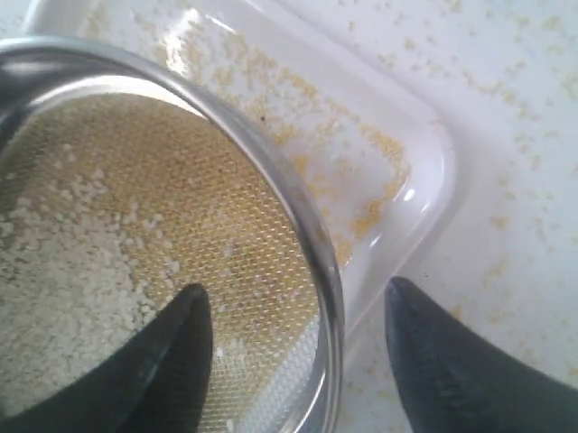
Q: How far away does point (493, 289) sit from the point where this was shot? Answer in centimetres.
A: ~17.7 cm
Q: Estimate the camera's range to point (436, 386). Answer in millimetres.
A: ~83 mm
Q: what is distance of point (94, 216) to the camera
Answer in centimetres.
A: ~19.5 cm
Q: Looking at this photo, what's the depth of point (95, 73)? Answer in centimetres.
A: ~17.8 cm
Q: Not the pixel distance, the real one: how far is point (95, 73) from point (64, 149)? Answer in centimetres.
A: ~3.8 cm
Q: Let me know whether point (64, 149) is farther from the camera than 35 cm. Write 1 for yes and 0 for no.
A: 0
